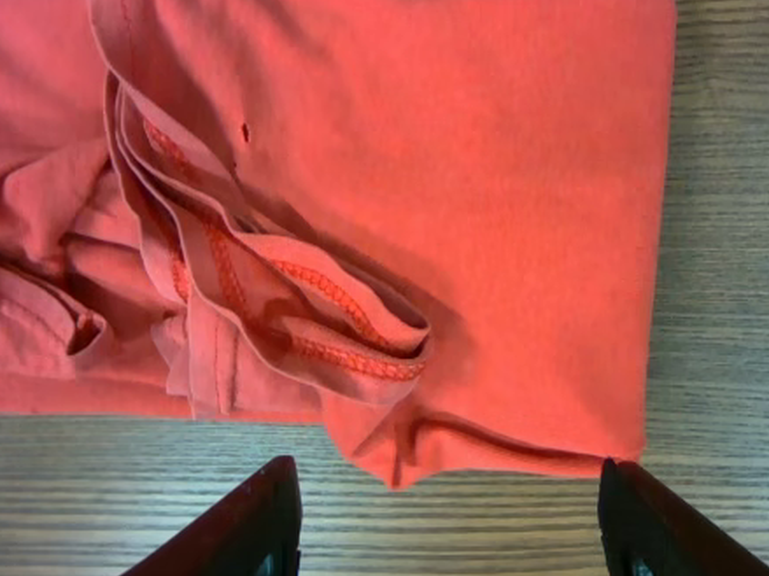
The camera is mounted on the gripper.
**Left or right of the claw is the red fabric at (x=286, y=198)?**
left

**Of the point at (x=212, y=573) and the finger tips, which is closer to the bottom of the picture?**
the point at (x=212, y=573)

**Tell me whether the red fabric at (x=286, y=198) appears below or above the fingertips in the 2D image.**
above

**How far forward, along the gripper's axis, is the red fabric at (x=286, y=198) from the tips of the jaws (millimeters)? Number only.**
95

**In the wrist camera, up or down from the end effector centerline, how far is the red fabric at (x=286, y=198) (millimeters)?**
up by 21

